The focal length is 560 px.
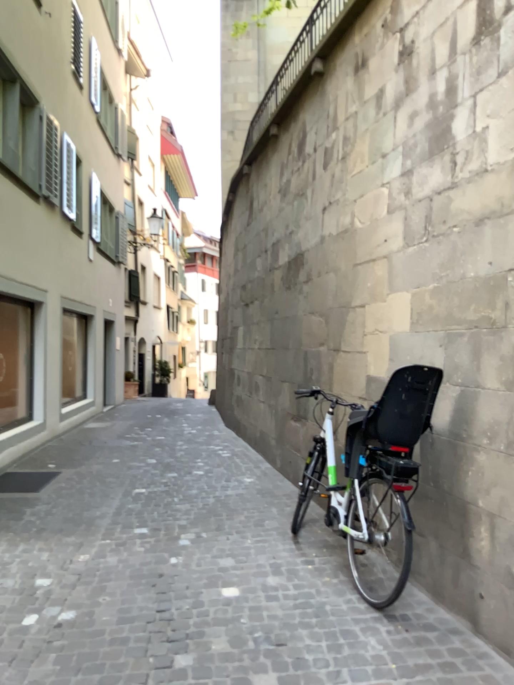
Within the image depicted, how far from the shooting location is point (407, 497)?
10.6 ft

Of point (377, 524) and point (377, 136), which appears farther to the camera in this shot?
point (377, 136)

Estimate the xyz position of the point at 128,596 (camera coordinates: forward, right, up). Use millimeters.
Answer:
(3252, -749, -1482)

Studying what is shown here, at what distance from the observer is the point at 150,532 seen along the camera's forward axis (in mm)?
4270

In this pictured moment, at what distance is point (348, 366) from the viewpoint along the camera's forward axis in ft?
14.4

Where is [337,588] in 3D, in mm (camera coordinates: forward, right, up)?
(3266, 460, -1441)

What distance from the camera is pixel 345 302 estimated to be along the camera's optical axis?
4.51 m

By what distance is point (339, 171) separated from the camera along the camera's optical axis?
4762mm

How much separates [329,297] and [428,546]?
2.29 metres

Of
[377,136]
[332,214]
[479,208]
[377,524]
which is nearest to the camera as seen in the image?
[479,208]

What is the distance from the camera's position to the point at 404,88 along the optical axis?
3730 millimetres

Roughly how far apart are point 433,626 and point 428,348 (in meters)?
1.48

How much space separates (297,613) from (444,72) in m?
3.14

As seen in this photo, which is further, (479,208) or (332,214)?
(332,214)

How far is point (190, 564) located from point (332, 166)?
3.46m

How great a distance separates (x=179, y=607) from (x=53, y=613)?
691 mm

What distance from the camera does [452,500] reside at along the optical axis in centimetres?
300

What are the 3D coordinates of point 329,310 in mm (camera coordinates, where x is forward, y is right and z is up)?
(4836, 612, 259)

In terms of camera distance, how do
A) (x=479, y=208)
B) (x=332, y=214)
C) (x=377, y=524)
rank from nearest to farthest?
(x=479, y=208), (x=377, y=524), (x=332, y=214)

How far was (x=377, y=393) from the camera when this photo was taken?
150 inches

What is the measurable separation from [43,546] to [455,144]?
3.79 meters

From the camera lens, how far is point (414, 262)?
137 inches

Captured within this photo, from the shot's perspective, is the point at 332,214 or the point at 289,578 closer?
the point at 289,578
